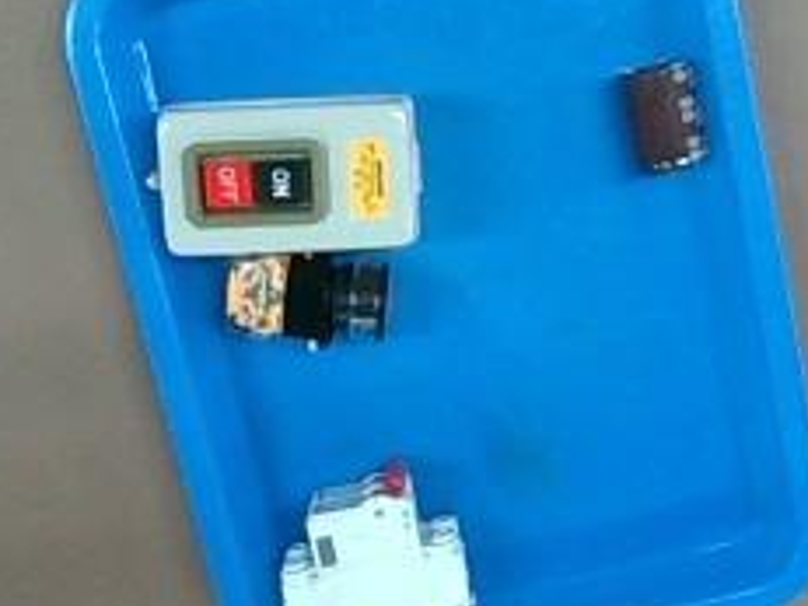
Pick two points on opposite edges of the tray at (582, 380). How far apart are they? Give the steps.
Physical size ≈ 26.5 cm
Edge pixels: (148, 348), (772, 204)
Apparent size = sqrt((772 - 148)^2 + (348 - 204)^2) = 640 px
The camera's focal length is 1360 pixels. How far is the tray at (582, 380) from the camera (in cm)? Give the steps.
Depth = focal length * physical size / apparent size = 1360 * 26.5 / 640 = 56.3 cm
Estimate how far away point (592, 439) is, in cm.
60.9
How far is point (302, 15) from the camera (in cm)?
56.7
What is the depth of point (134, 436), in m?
0.60
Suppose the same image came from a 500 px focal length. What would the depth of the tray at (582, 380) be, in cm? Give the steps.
Depth = focal length * physical size / apparent size = 500 * 26.5 / 640 = 20.7 cm
